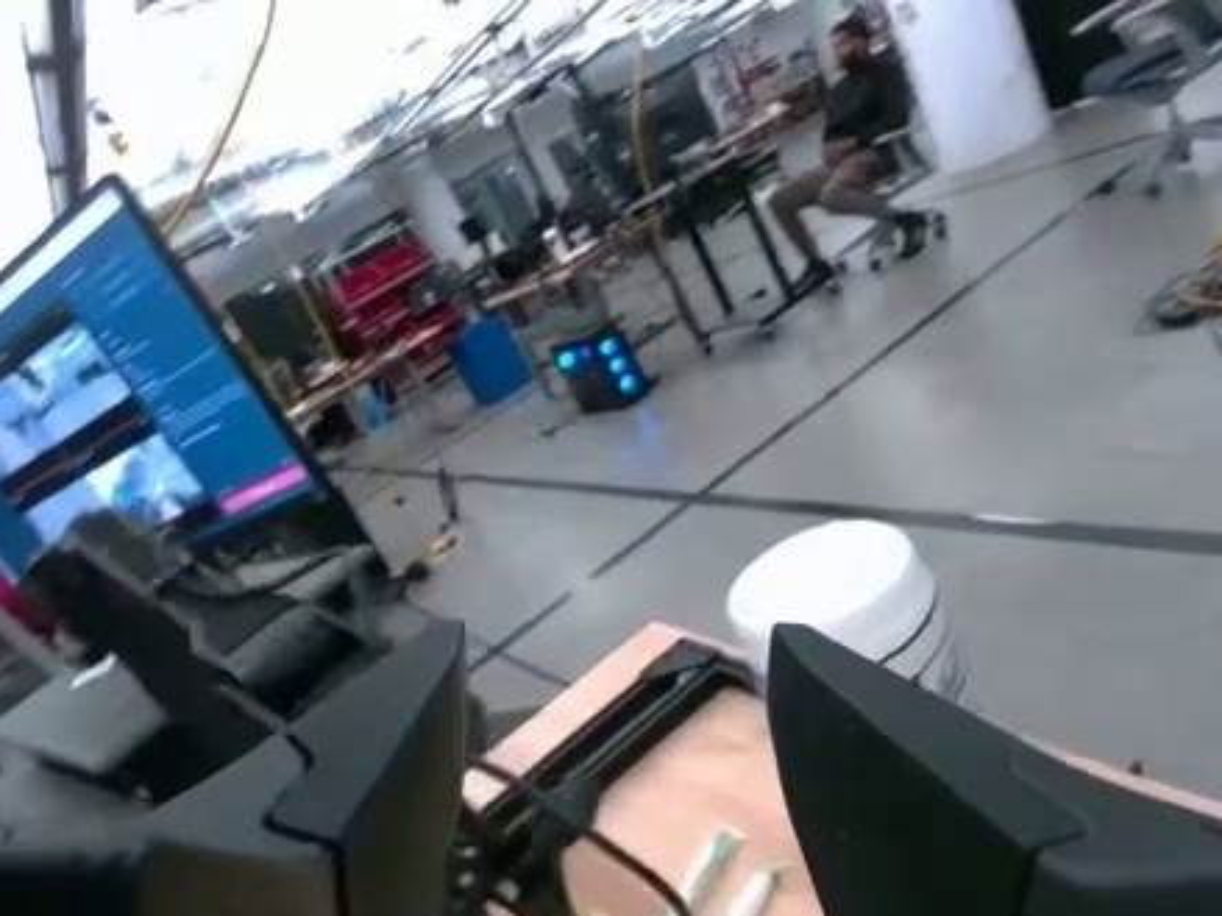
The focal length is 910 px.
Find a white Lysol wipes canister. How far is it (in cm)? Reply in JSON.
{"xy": [844, 580], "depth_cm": 47.3}
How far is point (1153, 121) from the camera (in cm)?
514.4
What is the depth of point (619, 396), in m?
5.330
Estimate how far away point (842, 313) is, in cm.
484.9
